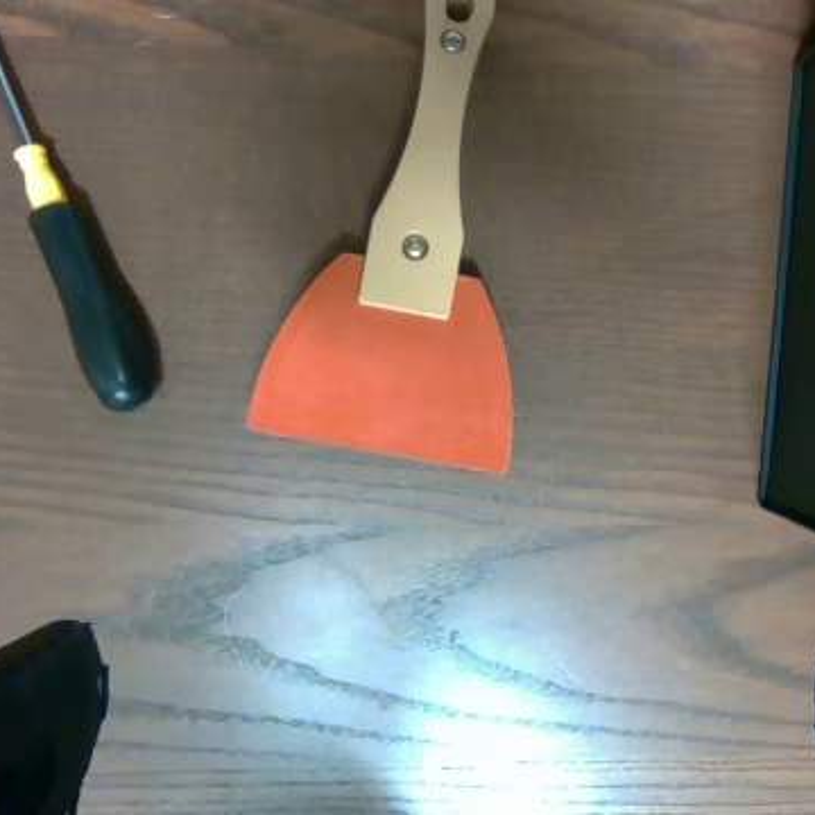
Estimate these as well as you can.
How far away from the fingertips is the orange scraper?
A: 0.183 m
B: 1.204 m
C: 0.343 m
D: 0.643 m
A
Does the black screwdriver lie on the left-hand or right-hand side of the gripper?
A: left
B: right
A
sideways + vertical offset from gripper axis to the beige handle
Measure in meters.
0.017 m left and 0.012 m up
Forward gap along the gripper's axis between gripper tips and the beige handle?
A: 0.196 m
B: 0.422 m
A
